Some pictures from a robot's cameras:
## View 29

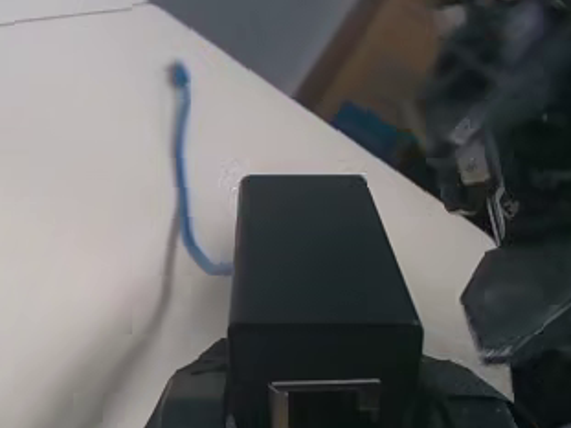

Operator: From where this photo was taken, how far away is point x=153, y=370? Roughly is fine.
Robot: 0.27 m
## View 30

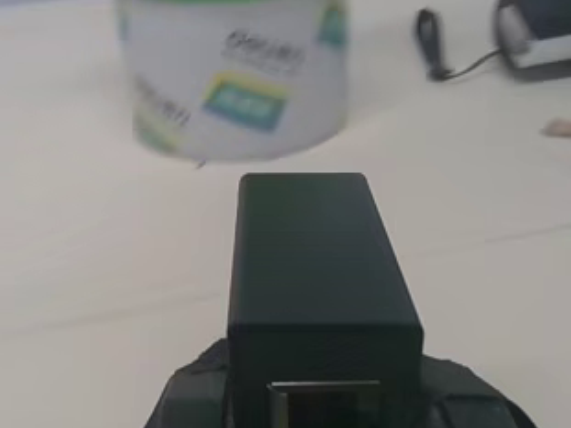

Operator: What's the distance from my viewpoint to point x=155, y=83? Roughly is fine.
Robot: 0.29 m
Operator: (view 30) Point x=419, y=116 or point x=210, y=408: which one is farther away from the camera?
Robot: point x=419, y=116
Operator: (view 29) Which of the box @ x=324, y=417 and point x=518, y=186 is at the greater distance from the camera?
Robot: point x=518, y=186
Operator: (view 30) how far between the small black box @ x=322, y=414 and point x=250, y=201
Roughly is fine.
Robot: 0.04 m
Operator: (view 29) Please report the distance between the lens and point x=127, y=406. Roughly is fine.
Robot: 0.25 m
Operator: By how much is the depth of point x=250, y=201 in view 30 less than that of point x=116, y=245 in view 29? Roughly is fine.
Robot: 0.21 m
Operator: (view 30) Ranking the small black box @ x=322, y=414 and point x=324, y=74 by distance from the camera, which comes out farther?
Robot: point x=324, y=74
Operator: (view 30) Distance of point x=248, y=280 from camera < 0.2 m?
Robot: yes
